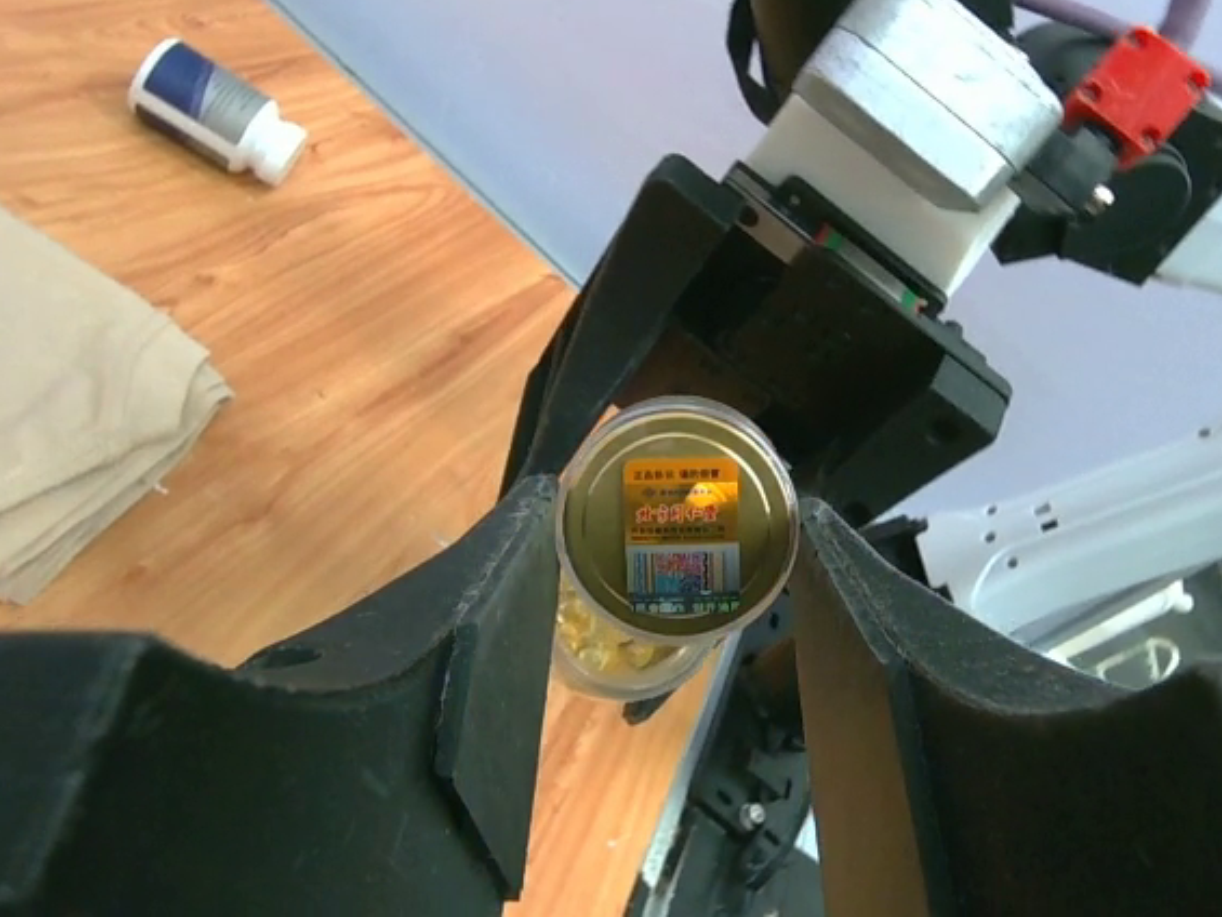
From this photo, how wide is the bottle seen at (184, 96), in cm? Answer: 4.9 cm.
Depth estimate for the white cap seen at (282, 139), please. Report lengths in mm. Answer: 509 mm.
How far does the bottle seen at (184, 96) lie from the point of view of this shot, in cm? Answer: 48.0 cm.
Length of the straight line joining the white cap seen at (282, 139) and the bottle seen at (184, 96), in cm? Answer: 5.4 cm.
